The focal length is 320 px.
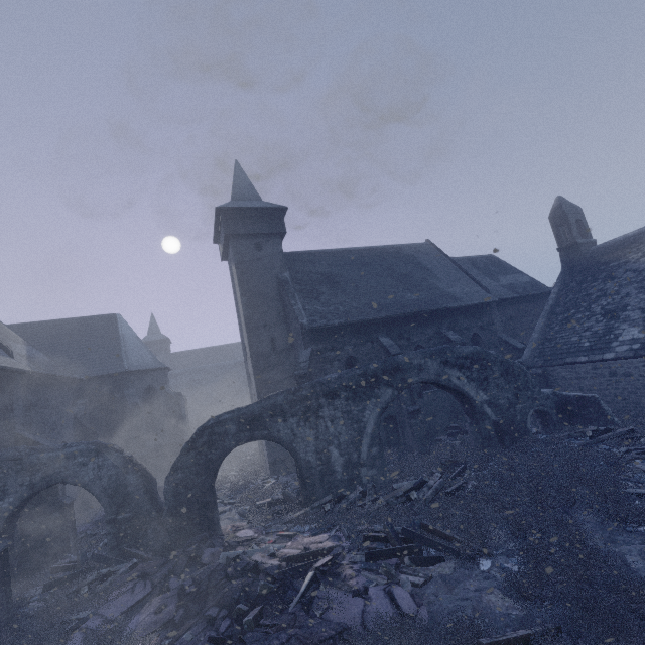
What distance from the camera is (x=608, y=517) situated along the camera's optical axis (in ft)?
25.0

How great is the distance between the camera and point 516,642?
4727 mm

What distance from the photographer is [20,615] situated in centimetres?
844

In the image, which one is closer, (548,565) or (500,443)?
(548,565)

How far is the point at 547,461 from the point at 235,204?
1988 cm

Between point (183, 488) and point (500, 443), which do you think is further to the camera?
point (500, 443)

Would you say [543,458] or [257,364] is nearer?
[543,458]

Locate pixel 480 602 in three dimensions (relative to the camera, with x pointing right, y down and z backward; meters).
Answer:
(2.91, 5.16, -5.95)

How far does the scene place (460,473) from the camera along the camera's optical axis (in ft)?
38.3

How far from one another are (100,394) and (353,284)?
17302 millimetres

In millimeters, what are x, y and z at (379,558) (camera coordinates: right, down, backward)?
(1346, 5585, -7621)

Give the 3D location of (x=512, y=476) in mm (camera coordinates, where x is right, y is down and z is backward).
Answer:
(6093, 4929, -10344)

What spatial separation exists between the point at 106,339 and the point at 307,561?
21.1 meters

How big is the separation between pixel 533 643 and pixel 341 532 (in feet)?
18.5

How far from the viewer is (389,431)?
16828mm

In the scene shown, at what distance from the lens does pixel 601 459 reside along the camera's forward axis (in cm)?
1036

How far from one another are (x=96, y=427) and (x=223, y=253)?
13.3m

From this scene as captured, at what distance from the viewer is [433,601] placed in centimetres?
619

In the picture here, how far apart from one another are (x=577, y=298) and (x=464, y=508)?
16.1 metres

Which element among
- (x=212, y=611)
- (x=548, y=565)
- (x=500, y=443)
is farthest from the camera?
(x=500, y=443)

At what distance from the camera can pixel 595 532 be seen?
23.6ft

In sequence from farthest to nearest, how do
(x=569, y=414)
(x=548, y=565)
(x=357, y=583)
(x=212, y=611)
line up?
(x=569, y=414), (x=357, y=583), (x=212, y=611), (x=548, y=565)

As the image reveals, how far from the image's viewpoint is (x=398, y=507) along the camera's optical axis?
32.7 feet
